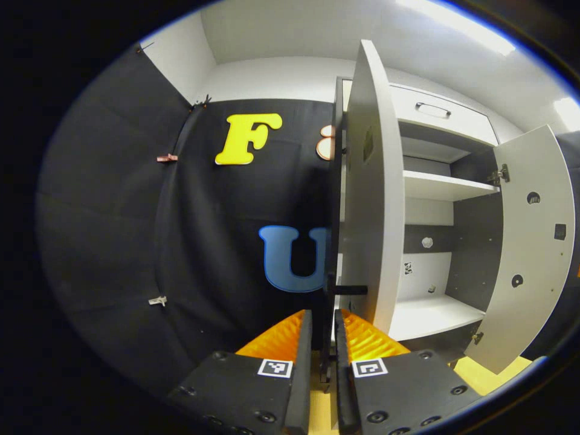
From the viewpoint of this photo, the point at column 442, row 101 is 13 inches away.
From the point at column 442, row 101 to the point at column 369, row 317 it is 26 inches.
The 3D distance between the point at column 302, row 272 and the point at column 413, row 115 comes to 29 inches.
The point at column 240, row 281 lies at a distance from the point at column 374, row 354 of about 30 inches.
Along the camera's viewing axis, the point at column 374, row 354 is 3 inches out.
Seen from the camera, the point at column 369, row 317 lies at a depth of 5 inches.
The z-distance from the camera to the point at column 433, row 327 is 13 inches.
